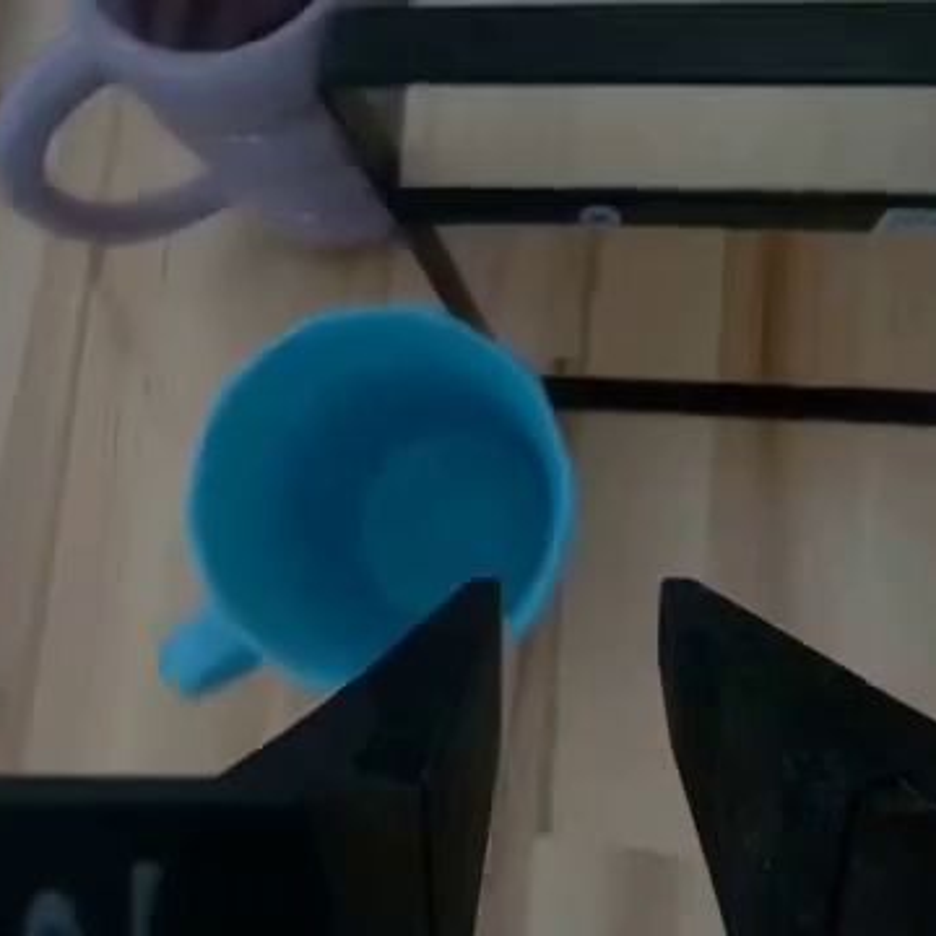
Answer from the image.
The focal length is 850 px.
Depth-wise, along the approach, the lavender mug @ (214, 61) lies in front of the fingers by 12 centimeters.
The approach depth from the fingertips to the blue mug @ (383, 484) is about 15 centimeters.
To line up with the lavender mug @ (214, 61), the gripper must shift left.
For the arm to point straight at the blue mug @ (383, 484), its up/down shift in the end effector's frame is 4 centimeters down.
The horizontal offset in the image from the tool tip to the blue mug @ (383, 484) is 5 centimeters left.
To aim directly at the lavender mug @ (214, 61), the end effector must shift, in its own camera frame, up.
